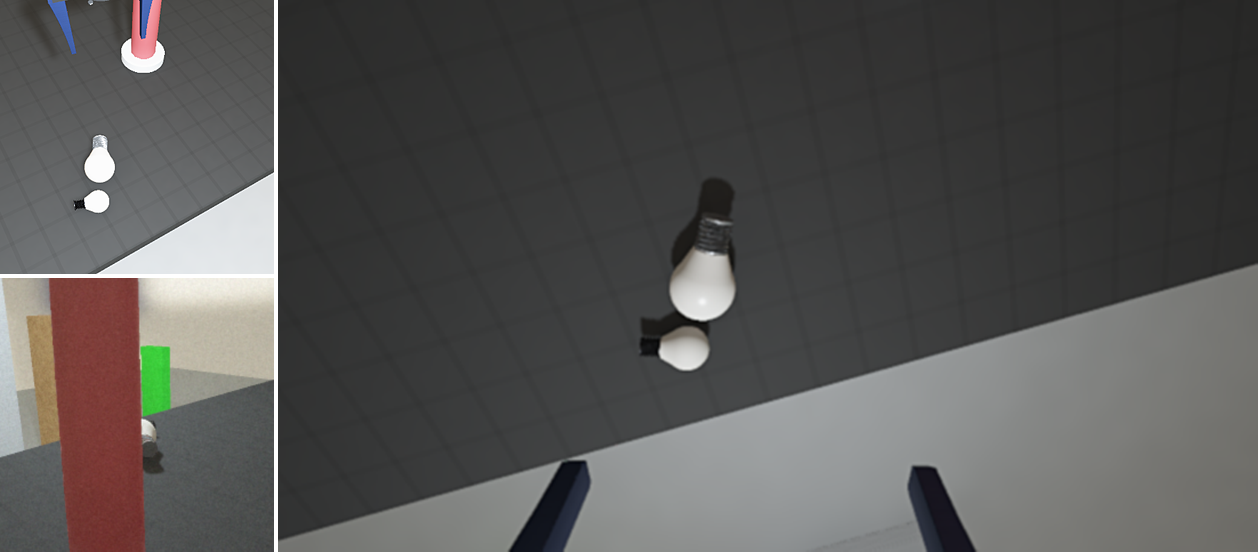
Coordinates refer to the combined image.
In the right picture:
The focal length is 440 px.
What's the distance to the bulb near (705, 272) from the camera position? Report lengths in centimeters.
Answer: 32.3
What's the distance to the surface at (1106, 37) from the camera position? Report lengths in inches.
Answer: 13.3
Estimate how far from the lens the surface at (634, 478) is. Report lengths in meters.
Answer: 1.416
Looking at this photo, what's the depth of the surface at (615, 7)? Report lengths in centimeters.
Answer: 30.1
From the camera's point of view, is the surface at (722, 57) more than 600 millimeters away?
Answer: no
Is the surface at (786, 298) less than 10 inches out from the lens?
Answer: no
